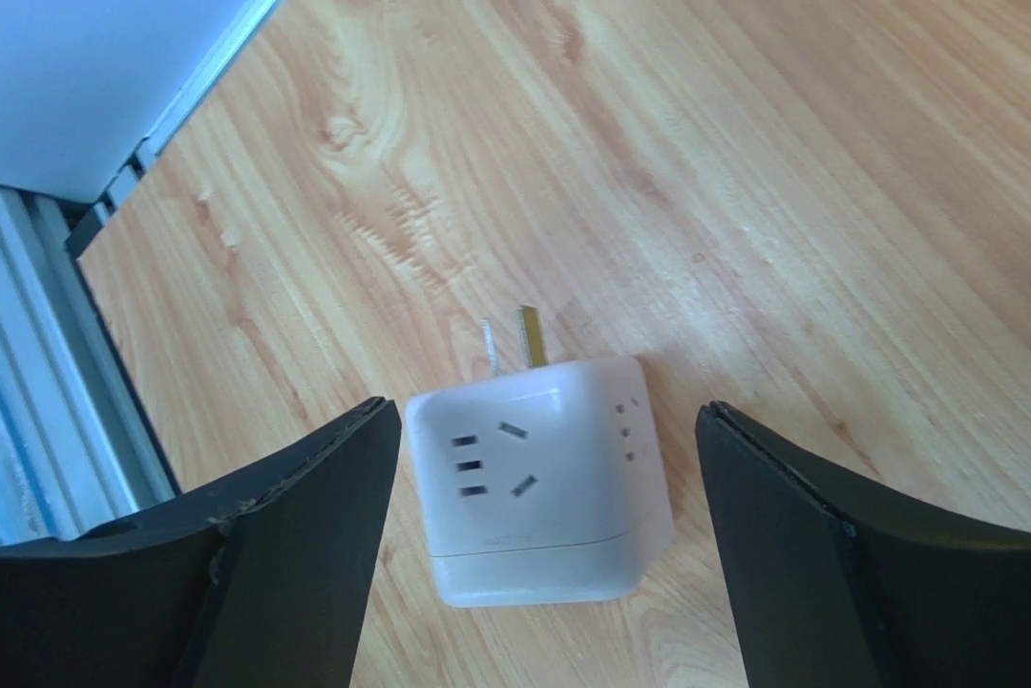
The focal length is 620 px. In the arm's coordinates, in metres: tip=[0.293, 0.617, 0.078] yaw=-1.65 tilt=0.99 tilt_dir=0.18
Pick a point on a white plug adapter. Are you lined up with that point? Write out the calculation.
White plug adapter: at (538, 488)
Where the gripper would land if lowered straight down: (544, 412)
Error right in the image ≈ -0.001 m
Error up in the image ≈ -0.018 m
Image right, in the arm's axes = (cos(yaw), sin(yaw)) = (cos(-1.65), sin(-1.65)) = (-0.079, -0.997)
Image up, in the arm's axes = (-sin(yaw), cos(yaw)) = (0.997, -0.079)
Move = error right × image right + error up × image up = -0.001 × (-0.079, -0.997) + (-0.018) × (0.997, -0.079) = (-0.018, 0.002) m
Goal = tip + move = (0.293, 0.617) + (-0.018, 0.002) = (0.275, 0.619) m
Distance to move = √((-0.018)² + 0.002²) = 0.018 m
Lined up (within 0.02 m)? 0.018 < 0.02, so yes
